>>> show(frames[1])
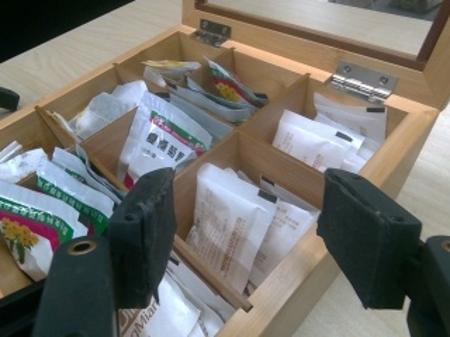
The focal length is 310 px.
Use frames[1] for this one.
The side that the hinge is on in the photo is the right.
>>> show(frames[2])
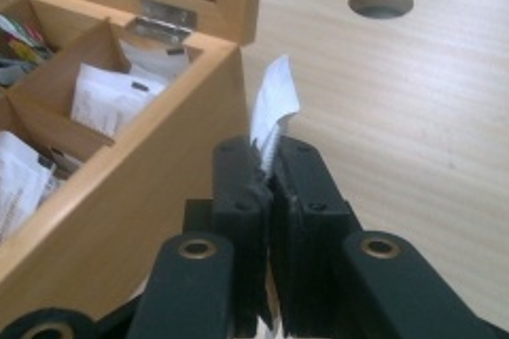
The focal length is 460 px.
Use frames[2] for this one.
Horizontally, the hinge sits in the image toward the left.
